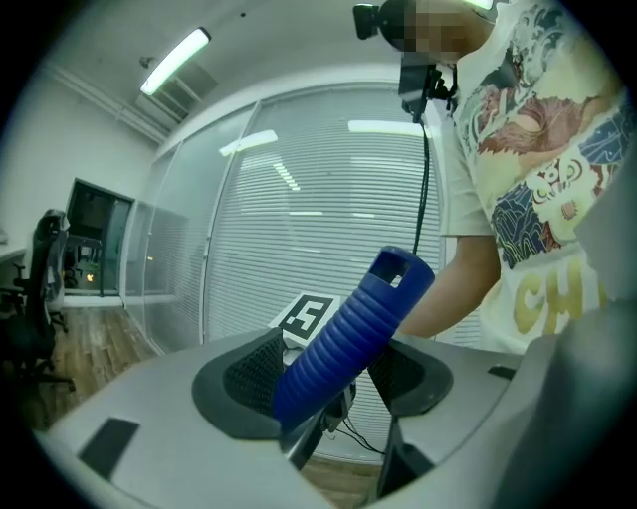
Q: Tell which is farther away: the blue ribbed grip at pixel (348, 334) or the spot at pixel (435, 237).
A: the spot at pixel (435, 237)
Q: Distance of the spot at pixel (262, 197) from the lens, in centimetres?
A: 82.7 centimetres
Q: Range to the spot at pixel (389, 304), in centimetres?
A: 6.5 centimetres
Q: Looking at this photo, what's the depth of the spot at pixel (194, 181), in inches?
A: 41.0 inches
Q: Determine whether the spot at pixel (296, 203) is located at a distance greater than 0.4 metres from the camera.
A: yes
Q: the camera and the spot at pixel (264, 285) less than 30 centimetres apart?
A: no
